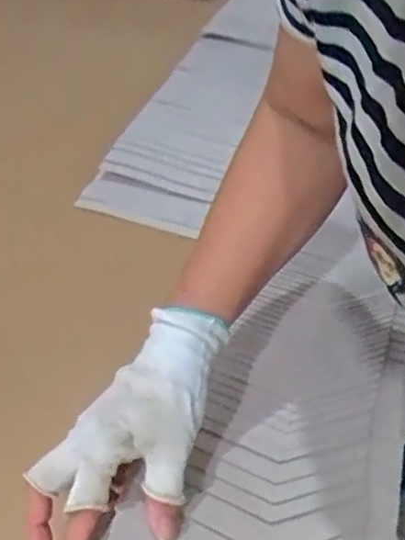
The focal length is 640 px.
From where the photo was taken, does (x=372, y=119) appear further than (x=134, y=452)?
No

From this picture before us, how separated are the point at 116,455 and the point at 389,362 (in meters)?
0.28

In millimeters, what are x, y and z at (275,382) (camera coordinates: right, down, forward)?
(59, 92, 521)

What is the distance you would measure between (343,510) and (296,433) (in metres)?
0.07

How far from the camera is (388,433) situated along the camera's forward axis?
1.657ft

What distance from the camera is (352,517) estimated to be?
1.478 feet

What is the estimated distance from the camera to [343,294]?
0.59 m

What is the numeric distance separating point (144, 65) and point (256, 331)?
665 millimetres

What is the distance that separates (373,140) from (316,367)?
27.6 cm

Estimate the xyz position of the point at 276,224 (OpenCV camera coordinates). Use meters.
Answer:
(0.050, -0.030, 0.439)

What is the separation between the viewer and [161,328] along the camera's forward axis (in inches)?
16.57

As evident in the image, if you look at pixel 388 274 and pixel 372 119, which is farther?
pixel 388 274

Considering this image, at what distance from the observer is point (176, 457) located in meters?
0.39

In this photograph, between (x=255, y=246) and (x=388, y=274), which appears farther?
(x=255, y=246)

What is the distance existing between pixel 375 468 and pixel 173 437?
178 millimetres

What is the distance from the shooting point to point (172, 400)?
1.290 feet

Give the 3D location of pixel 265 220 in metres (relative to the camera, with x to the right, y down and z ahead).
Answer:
(0.043, -0.033, 0.439)

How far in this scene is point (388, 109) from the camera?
0.30 metres

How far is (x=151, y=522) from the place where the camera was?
0.38m

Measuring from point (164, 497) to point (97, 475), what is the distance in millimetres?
44

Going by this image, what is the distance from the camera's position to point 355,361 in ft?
1.81

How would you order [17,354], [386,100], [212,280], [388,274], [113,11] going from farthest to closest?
[113,11] > [17,354] > [212,280] > [388,274] > [386,100]

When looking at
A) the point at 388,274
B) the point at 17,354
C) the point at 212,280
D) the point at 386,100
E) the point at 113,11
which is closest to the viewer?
the point at 386,100
